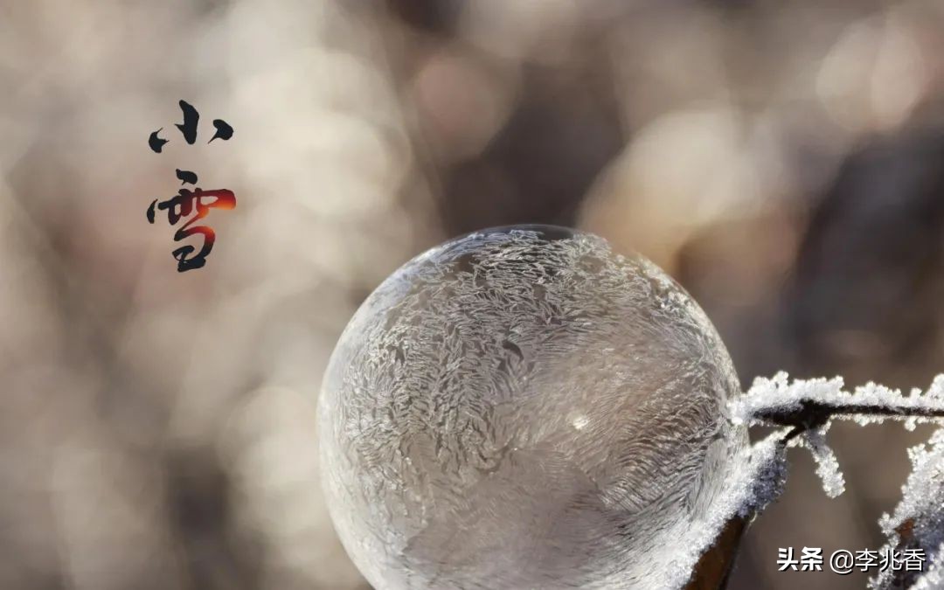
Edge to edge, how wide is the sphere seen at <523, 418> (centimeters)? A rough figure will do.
around 4 centimeters
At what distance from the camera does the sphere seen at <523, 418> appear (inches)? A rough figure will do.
around 4 inches
